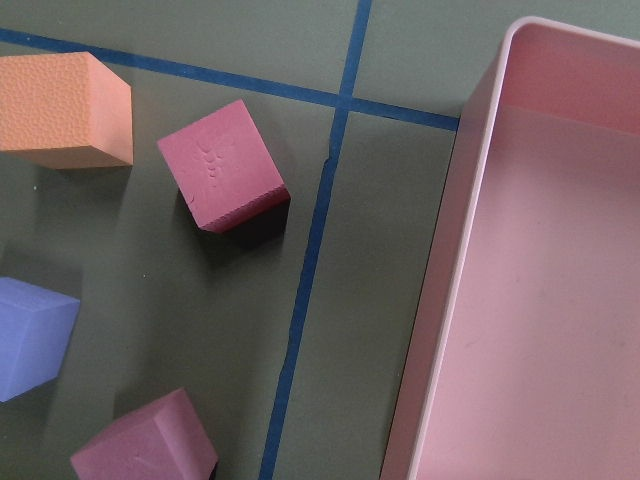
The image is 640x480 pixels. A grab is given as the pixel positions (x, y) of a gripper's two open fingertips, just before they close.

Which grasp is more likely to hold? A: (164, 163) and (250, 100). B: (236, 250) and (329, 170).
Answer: A

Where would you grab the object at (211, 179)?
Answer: [[177, 200], [284, 146]]

